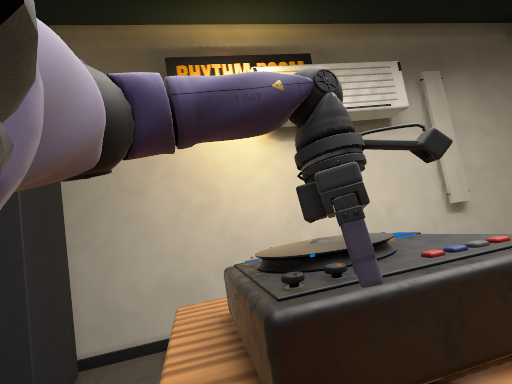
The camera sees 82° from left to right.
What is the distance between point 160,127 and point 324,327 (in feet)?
0.93

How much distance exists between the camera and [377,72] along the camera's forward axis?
3.15 m

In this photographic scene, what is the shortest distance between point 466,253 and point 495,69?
487.0 cm

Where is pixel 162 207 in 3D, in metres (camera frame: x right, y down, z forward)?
(-0.898, 0.149, 2.817)

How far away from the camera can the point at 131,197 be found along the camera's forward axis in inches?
109.12

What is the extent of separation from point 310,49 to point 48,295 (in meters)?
3.44

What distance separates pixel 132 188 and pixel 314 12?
8.926 feet

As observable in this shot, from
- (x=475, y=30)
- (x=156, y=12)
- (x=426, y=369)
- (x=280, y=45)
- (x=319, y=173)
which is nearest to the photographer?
(x=319, y=173)

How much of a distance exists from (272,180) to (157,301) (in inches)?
63.30

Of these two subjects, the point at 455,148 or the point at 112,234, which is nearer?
the point at 112,234

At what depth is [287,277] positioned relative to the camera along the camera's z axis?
409 mm

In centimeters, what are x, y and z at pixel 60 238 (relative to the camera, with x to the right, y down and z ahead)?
(-157.8, 37.5, 236.8)

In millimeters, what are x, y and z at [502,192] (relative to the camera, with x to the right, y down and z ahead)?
(3102, 6, 3691)

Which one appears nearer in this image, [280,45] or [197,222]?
[197,222]

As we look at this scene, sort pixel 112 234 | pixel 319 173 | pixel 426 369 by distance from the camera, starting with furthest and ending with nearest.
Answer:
pixel 112 234 > pixel 426 369 > pixel 319 173

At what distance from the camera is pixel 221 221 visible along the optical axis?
291.5 centimetres

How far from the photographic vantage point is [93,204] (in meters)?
2.69

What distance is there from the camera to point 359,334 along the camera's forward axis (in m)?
0.35

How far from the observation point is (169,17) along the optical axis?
2984 mm

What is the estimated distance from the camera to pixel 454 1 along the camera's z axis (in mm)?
3466

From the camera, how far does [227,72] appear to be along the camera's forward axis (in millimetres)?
2900

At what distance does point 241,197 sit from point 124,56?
1837 millimetres

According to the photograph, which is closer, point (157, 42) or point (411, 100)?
point (157, 42)
